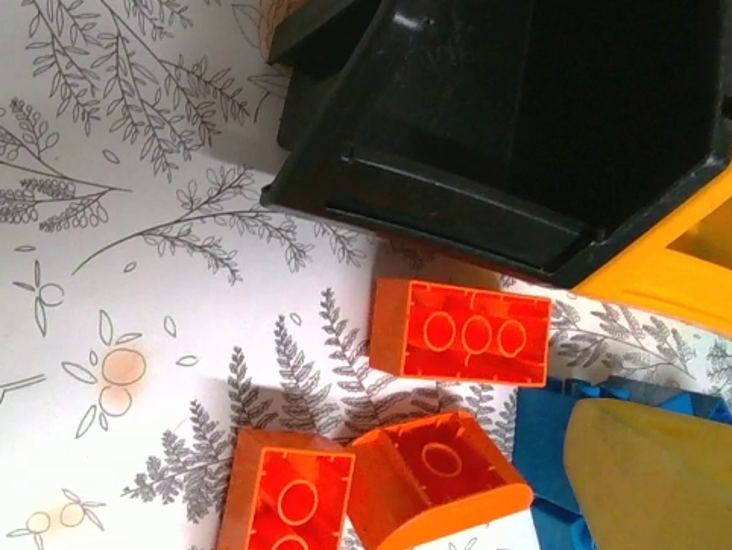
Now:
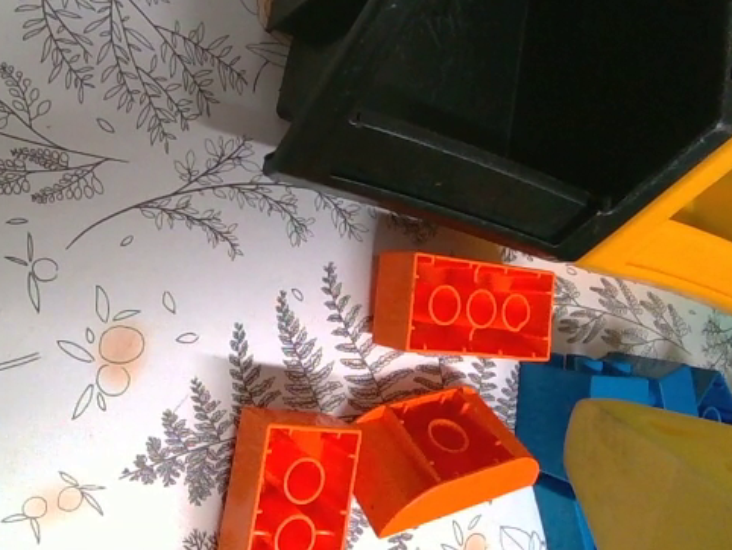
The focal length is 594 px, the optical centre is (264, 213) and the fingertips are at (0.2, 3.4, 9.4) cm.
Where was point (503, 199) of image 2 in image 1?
[497, 229]
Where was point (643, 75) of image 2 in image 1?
[638, 107]
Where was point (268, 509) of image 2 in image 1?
[262, 529]
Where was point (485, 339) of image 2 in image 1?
[480, 364]
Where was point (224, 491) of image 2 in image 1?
[221, 510]
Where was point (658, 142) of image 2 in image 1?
[651, 174]
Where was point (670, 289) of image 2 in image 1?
[669, 315]
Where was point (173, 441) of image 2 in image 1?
[173, 460]
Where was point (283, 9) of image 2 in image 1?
[283, 43]
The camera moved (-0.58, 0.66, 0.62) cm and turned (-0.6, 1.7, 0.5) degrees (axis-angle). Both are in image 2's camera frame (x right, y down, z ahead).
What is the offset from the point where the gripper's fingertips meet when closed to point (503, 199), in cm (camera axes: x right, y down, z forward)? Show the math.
Same point in image 1: (497, 229)
Lens distortion: small
Without the rotation = (497, 229) rotated by (0.6, -1.7, -0.5) degrees = (477, 221)
Shift in x = 477 - 503 = -26 px
Pixels from centre = 477 - 264 = 213 px
Depth = (focal length × move right - pixels from centre × move ahead) / shift = (594 × (-0.58) - 213 × 0.62) / (-26) = (-344.52 - 132.06) / (-26) = -476.58 / (-26) = 18.3 cm
Right of the camera = (x - centre x) × depth / focal length = (503 - 264) × 18.3 / 594 = 7.4 cm
Down from the camera = (y - centre y) × depth / focal length = (199 - 213) × 18.3 / 594 = -0.4 cm
From the fingertips = (right, down, depth) - fingertips = (7.4, -0.4, 18.3) - (0.2, 3.4, 9.4) = (7.2, -3.8, 8.9) cm
Would the fingertips close on that exact spot? no
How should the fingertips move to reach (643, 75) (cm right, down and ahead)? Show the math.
Same point in image 1: (638, 107)
Lens distortion: small
Without the rotation = (638, 107) rotated by (0.6, -1.7, -0.5) degrees = (614, 99)
Shift in x = 614 - 643 = -29 px
Pixels from centre = 614 - 264 = 350 px
Depth = (focal length × move right - pixels from centre × move ahead) / shift = (594 × (-0.58) - 350 × 0.62) / (-29) = (-344.52 - 217) / (-29) = -561.52 / (-29) = 19.4 cm
Right of the camera ≈ 12.5 cm
Down from the camera ≈ -4.6 cm
From the fingertips = (right, down, depth) - fingertips = (12.5, -4.6, 19.4) - (0.2, 3.4, 9.4) = (12.3, -8.0, 10.0) cm
Would the fingertips close on that exact spot? no
